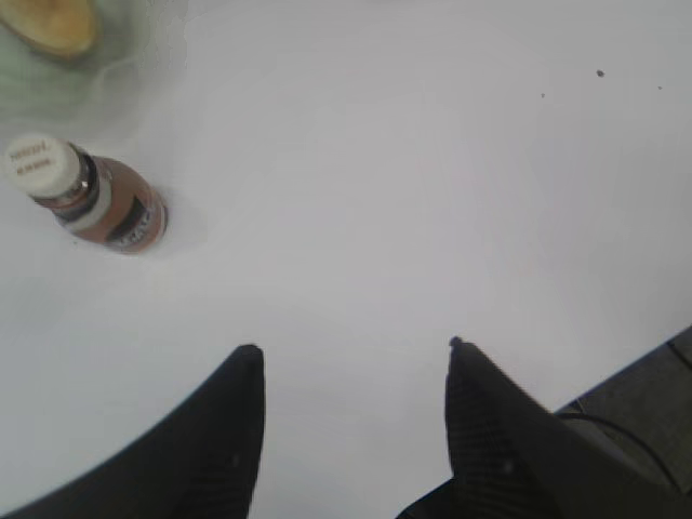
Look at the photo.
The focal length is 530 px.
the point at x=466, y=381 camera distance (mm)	102
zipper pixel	No zipper in this image
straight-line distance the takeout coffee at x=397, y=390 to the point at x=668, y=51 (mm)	No takeout coffee visible
